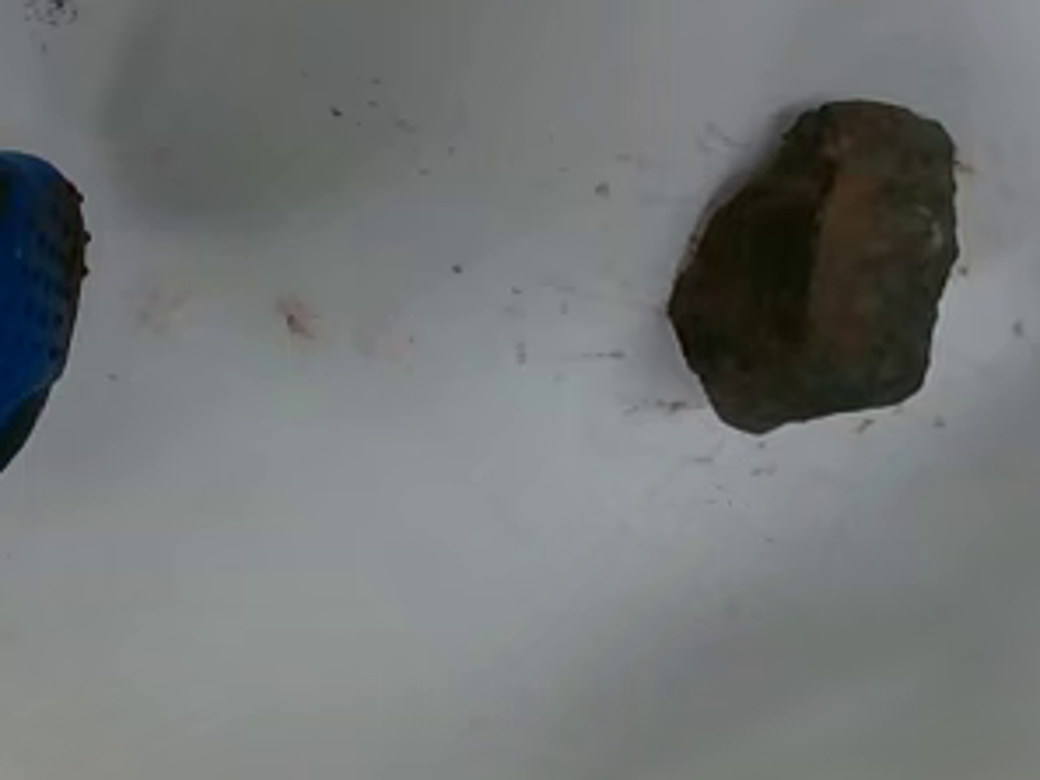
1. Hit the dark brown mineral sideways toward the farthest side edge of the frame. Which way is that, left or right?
Left.
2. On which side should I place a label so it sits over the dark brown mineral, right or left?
Right.
